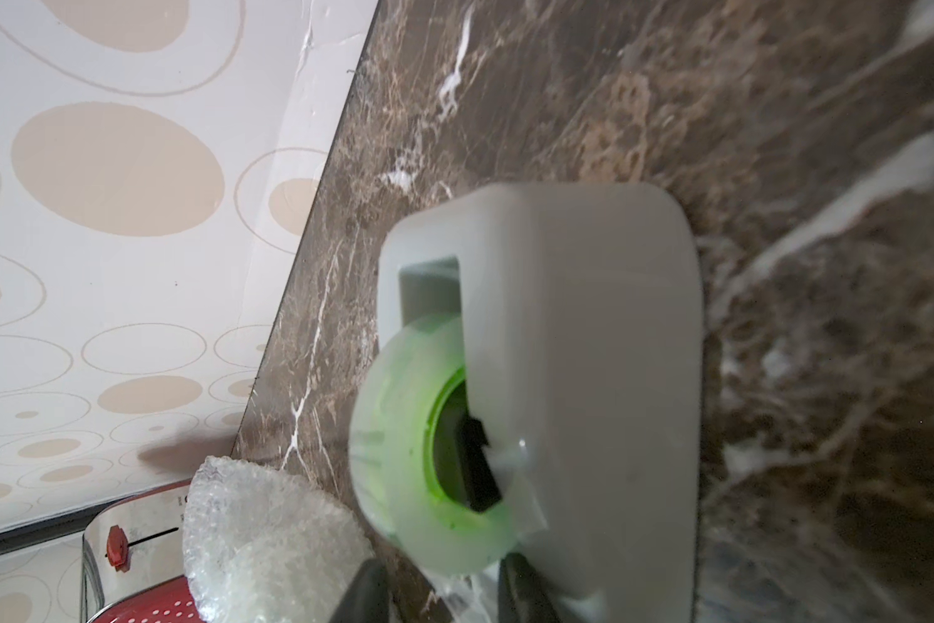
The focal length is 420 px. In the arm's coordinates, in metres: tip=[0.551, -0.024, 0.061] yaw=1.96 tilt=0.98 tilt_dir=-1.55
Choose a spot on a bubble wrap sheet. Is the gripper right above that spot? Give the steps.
Bubble wrap sheet: pixel (276, 549)
Spot straight below the gripper: (577, 512)
Offset right in the picture ≈ -0.123 m
Offset up in the picture ≈ -0.058 m
Picture right, in the arm's axes = (cos(yaw), sin(yaw)) = (cos(1.96), sin(1.96)) = (-0.379, 0.925)
Picture up, in the arm's axes = (-sin(yaw), cos(yaw)) = (-0.925, -0.379)
Move = offset right × picture right + offset up × picture up = -0.123 × (-0.379, 0.925) + (-0.058) × (-0.925, -0.379) = (0.100, -0.092) m
Goal = tip + move = (0.551, -0.024) + (0.100, -0.092) = (0.651, -0.116) m
Length of the move = √(0.100² + (-0.092)²) = 0.136 m
Lined up (within 0.02 m)? 0.136 ≥ 0.02, so no
